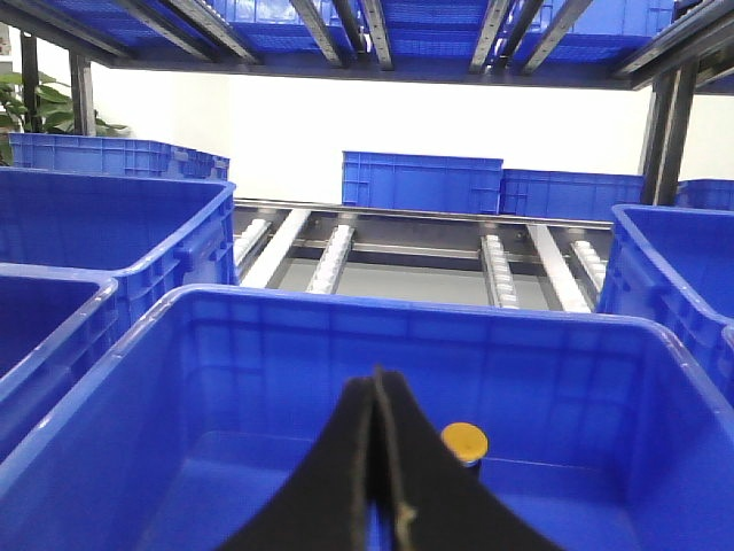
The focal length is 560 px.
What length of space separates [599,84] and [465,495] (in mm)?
2184

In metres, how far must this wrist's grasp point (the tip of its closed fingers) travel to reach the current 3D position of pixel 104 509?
0.361

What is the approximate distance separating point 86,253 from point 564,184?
144.0cm

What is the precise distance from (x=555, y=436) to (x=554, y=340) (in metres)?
0.104

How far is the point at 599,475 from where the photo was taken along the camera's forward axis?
1.744 feet

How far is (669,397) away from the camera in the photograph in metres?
0.436

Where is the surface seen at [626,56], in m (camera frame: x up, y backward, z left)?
(0.662, -1.836, -0.848)

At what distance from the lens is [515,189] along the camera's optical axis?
1.822 metres

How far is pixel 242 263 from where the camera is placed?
3.319ft

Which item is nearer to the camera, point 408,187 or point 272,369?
point 272,369

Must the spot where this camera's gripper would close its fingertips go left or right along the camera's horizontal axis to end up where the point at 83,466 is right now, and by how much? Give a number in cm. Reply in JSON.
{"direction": "left", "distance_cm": 18.3}

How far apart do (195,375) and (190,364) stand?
16 millimetres

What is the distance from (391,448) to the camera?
0.085 m

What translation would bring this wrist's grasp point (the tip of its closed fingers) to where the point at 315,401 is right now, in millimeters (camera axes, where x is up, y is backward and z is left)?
(-101, -425, 49)

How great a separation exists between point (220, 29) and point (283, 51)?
35.2cm

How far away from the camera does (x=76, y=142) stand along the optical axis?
154.4cm

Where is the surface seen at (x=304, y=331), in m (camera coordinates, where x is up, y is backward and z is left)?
(-0.062, -0.512, 0.054)

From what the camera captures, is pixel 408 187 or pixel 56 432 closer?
pixel 56 432

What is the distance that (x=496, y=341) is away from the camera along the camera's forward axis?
1.621 feet

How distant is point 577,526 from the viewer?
1.583 ft

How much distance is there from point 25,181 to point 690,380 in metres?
0.876

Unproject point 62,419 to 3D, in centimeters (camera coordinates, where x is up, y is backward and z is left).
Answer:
(-9.6, -34.9, 18.4)

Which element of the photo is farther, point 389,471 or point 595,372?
point 595,372

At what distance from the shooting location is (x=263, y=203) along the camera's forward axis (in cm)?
120.5

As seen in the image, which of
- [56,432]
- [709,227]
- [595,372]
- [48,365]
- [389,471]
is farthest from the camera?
[709,227]

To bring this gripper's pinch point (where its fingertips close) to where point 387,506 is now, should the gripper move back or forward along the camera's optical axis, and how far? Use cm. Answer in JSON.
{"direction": "back", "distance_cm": 2.8}

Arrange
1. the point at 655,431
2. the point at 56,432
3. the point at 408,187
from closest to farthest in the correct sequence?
the point at 56,432 < the point at 655,431 < the point at 408,187
